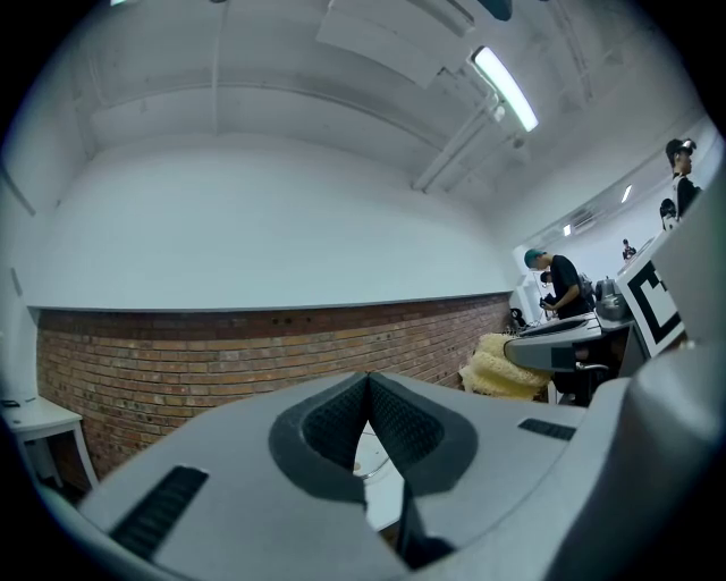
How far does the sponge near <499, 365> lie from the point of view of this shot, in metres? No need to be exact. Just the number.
0.15

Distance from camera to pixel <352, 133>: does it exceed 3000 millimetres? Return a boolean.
false

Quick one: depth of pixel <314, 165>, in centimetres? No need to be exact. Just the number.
126

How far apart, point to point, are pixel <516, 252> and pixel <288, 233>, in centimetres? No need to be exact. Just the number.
331

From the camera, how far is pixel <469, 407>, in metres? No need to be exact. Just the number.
0.06

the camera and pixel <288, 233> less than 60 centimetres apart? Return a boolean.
false

